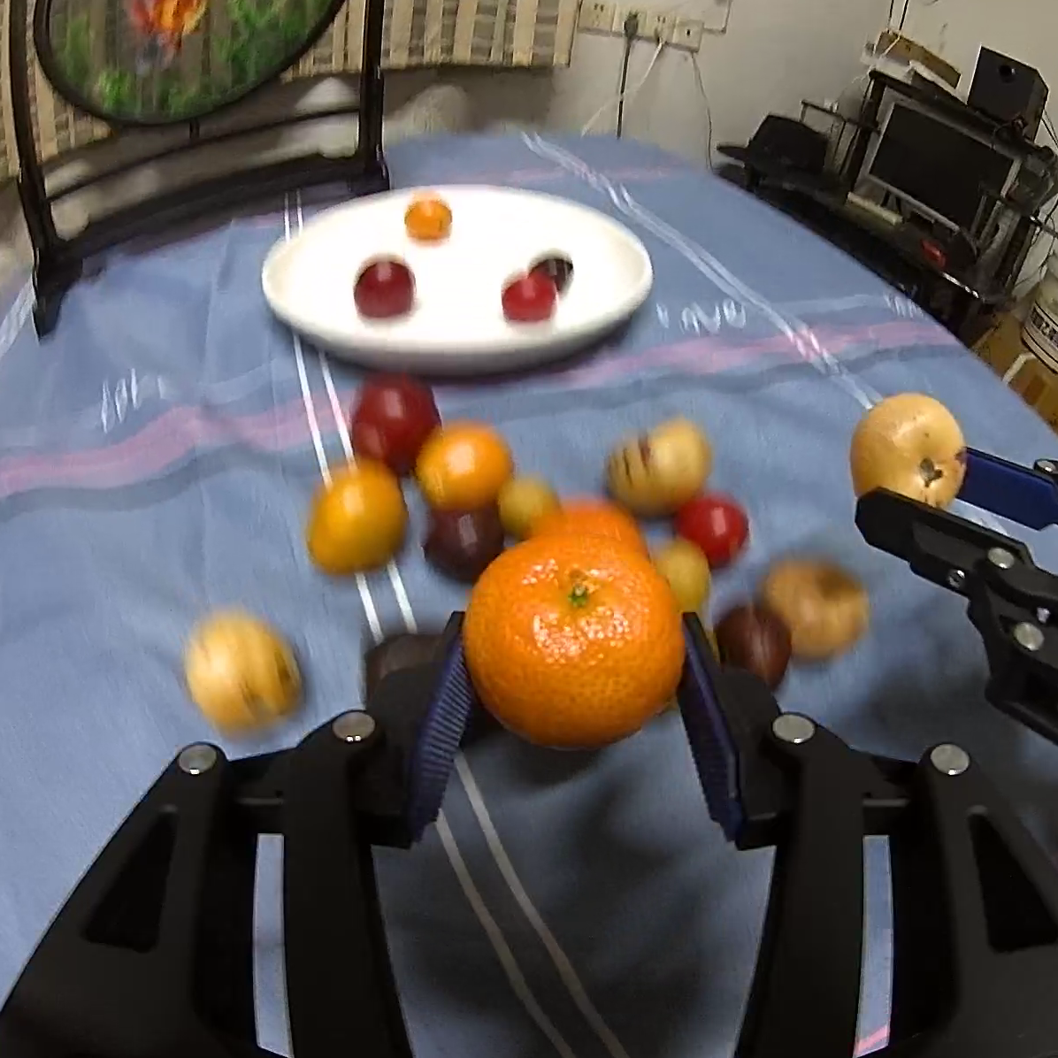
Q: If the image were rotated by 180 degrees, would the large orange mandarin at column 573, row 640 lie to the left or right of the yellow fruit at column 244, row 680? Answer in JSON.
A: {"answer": "left"}
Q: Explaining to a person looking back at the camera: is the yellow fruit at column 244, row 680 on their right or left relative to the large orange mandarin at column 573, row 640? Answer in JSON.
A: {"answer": "right"}
